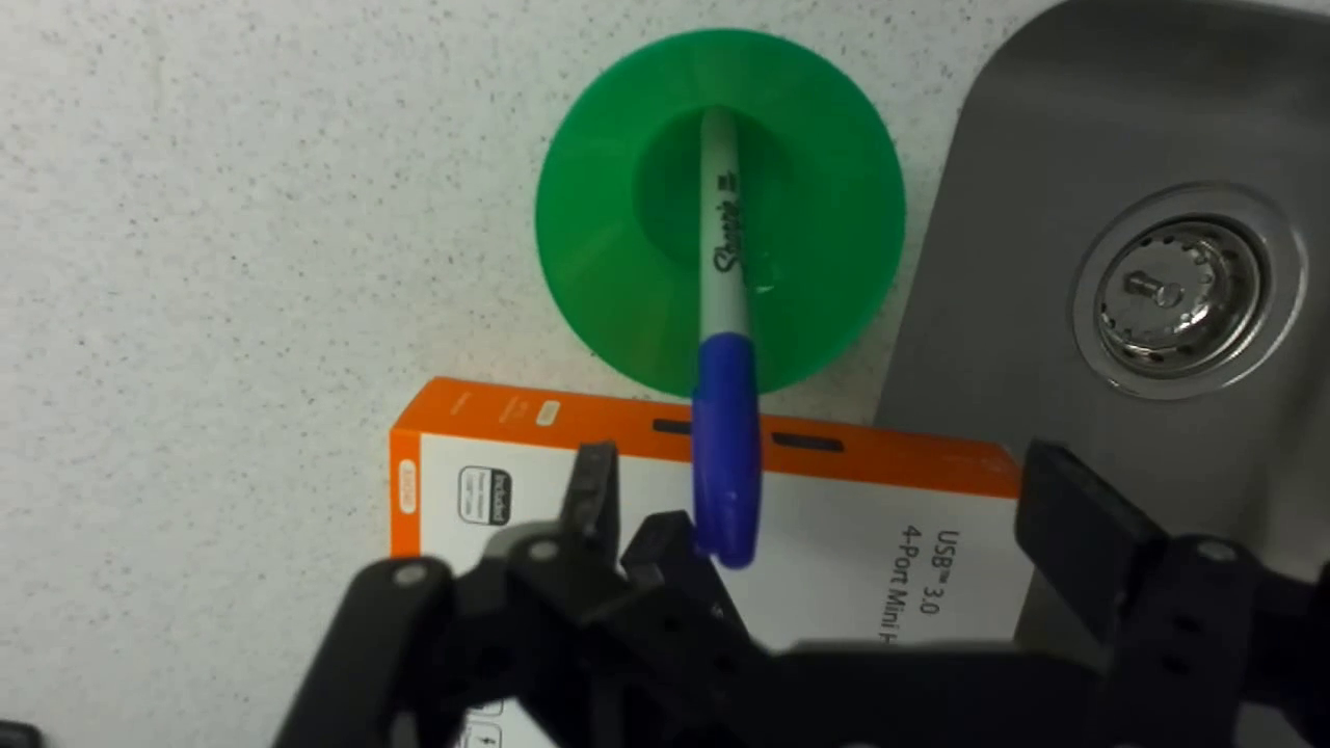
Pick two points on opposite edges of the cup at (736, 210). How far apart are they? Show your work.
True size ≈ 7.8 cm
Edge pixels: (534, 221), (905, 202)
Size in the image = √((905 - 534)² + (221 - 202)²) = 371 px
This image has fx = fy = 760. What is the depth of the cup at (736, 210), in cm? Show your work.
Distance = focal length × true size / size in the image = 760 × 7.8 / 371 = 16.0 cm
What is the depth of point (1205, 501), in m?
0.271
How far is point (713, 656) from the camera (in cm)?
8.7
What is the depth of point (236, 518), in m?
0.287
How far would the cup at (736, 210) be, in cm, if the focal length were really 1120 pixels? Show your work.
Distance = focal length × true size / size in the image = 1120 × 7.8 / 371 = 23.5 cm
